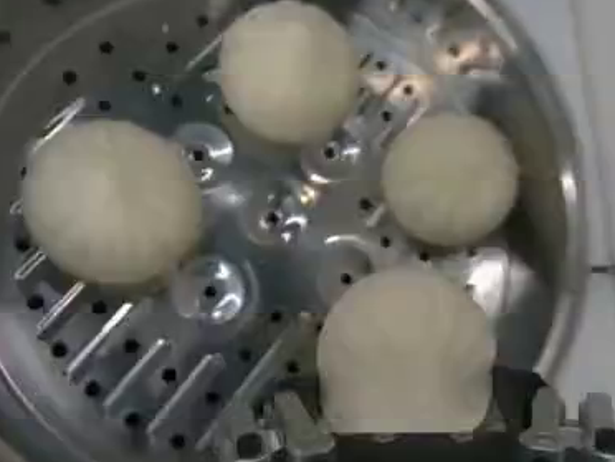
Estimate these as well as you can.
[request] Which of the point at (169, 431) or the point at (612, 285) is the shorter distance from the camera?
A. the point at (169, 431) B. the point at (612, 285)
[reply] A
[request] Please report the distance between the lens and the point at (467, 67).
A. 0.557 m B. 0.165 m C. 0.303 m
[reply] C
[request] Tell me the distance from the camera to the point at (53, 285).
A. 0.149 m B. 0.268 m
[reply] B
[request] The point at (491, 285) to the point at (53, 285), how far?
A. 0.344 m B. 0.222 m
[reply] B
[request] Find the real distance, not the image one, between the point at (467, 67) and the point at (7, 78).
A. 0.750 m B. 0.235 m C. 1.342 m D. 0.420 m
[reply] B
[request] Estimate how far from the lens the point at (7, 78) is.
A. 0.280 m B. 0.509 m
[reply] A
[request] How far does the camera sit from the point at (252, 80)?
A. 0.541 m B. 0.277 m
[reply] B
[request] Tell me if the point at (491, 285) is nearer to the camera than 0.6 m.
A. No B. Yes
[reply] B
